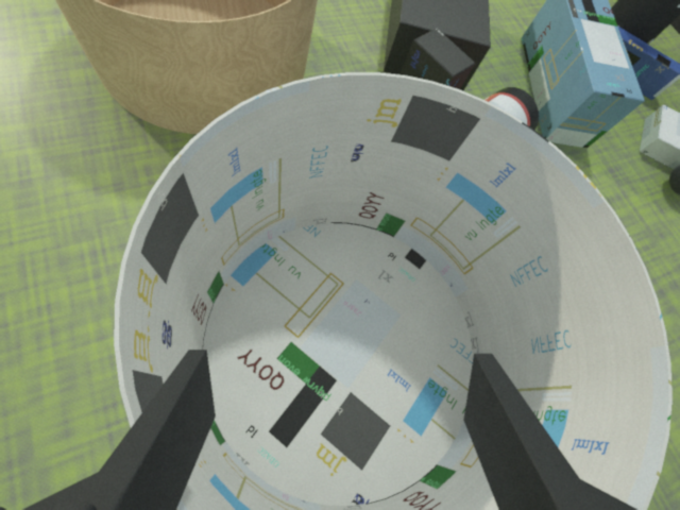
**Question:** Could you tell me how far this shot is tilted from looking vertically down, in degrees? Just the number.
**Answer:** 25

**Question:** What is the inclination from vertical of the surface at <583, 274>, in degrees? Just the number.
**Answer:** 2

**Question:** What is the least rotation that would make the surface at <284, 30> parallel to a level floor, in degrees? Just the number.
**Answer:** 89

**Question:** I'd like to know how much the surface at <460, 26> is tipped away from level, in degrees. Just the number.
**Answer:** 0

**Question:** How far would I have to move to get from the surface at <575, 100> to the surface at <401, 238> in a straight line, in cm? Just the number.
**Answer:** 23

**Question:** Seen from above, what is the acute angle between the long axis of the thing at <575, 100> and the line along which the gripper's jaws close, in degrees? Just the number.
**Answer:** 89

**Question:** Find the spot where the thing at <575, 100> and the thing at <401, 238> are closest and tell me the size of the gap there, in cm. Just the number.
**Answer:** 21

